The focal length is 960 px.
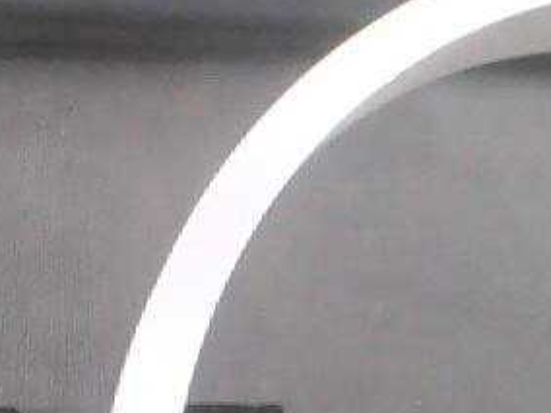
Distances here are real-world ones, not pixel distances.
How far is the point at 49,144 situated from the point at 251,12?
0.829ft

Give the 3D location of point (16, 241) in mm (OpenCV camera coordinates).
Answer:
(-180, 25, 651)

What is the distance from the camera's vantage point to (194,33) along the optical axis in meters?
0.915

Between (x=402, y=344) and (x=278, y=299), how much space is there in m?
0.082

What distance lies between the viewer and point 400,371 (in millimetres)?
602

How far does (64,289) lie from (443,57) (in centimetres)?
52.5

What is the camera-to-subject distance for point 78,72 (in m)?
0.872

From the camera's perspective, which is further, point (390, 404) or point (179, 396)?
point (390, 404)

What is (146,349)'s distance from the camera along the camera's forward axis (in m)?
0.105

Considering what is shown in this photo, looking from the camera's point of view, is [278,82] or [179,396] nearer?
[179,396]

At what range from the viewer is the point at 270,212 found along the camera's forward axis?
72.5 cm

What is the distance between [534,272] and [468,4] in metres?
0.621

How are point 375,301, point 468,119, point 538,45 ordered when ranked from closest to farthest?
point 538,45 → point 375,301 → point 468,119

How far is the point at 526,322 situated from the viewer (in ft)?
2.184

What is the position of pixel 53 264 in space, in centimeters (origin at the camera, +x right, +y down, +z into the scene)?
(-14.9, 4.0, 63.6)

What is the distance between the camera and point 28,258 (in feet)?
2.087

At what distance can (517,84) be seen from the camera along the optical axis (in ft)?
3.190

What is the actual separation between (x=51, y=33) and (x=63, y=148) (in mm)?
175

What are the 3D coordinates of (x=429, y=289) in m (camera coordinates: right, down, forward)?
(0.103, 0.056, 0.678)

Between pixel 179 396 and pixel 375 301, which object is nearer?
pixel 179 396

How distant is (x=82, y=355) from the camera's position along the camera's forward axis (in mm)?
567

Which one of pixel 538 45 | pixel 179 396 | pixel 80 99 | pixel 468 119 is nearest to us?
pixel 179 396

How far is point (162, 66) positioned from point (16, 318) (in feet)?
1.247
